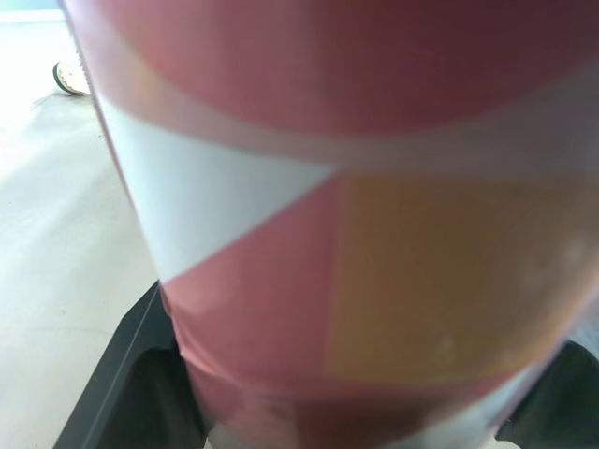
Find the distance between the spot at (142, 331) and the camera.
Answer: The depth is 6.4 centimeters.
For this image, determine the depth of the tube at pixel (357, 282).
Answer: Close to 4.3 centimeters.
The spot at (124, 331) and the spot at (427, 133): which of them is farther from the lens?
Answer: I'd go with the spot at (124, 331).
What's the spatial distance between the tube at pixel (357, 282) and the spot at (124, 331)?
Answer: It comes to 4.5 centimeters.
What's the range from the camera to the spot at (528, 61)?
Answer: Roughly 4.0 centimeters from the viewpoint.
Give me the range from the camera to the spot at (409, 279).
Answer: That's 4.2 centimeters.
